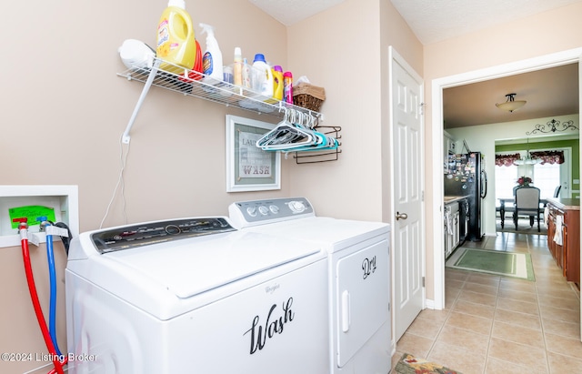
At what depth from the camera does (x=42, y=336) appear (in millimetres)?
1046

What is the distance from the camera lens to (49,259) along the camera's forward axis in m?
0.99

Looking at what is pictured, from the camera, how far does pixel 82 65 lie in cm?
114

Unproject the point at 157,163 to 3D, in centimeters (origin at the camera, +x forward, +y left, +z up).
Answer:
(138, 64, 11)

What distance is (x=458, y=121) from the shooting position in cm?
565

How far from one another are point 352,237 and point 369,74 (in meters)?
1.10

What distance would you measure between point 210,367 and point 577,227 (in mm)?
3857

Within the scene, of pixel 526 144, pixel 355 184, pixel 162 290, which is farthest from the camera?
pixel 526 144

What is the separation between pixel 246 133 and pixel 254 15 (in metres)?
0.80

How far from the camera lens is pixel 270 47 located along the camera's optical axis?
2051mm

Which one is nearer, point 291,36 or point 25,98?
point 25,98

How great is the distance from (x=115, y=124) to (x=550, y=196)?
434 inches

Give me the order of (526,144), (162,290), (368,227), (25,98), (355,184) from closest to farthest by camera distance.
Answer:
(162,290) → (25,98) → (368,227) → (355,184) → (526,144)

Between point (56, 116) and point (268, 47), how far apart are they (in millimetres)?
1386

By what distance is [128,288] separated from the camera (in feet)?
2.41

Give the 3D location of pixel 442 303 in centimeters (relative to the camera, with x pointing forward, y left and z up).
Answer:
(259, -135, -104)

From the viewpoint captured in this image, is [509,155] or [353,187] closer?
[353,187]

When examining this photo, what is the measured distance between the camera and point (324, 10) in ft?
6.63

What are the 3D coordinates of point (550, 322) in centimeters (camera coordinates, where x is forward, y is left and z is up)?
(232, -208, -108)

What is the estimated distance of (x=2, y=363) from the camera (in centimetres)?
96

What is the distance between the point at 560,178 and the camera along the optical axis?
807 centimetres

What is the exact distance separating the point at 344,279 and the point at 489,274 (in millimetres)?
3265

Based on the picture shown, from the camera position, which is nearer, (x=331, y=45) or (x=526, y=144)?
(x=331, y=45)
